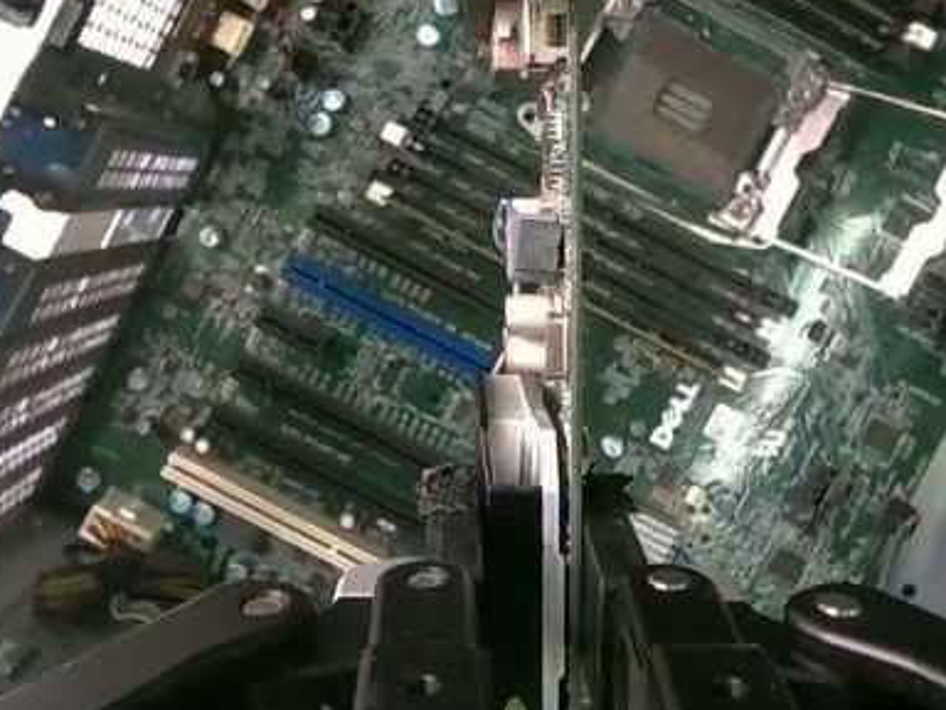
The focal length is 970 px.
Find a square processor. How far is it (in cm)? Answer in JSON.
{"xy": [691, 109], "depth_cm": 34.9}
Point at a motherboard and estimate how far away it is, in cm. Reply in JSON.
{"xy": [784, 346], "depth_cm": 35.1}
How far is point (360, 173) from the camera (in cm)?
34.9
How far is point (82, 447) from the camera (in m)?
0.353
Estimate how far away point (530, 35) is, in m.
0.150
